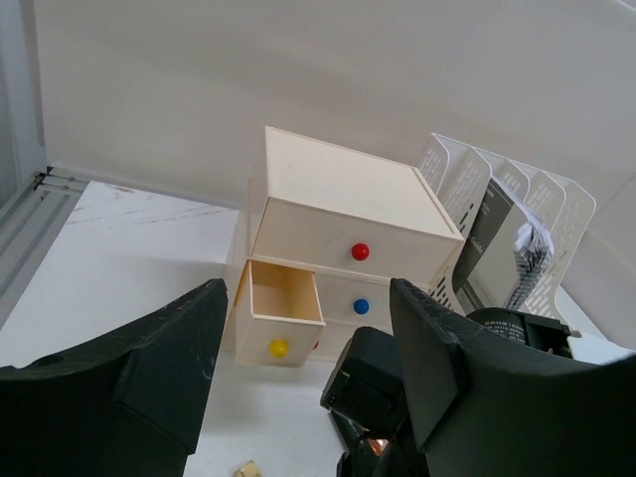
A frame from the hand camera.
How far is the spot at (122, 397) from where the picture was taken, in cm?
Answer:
7
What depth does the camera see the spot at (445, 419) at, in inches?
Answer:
3
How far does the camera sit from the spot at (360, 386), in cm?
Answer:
28
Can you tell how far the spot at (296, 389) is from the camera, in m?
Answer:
0.49
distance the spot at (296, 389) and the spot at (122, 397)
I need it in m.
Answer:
0.45
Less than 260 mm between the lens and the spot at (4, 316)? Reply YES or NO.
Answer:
NO.
